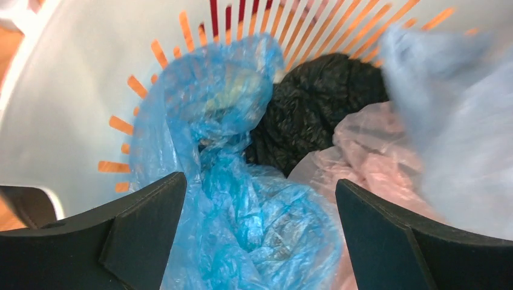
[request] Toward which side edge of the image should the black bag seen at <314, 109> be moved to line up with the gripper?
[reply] left
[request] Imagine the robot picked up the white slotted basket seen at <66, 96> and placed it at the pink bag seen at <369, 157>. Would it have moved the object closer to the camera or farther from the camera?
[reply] farther
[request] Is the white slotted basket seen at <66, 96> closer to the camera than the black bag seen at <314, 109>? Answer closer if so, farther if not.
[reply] closer
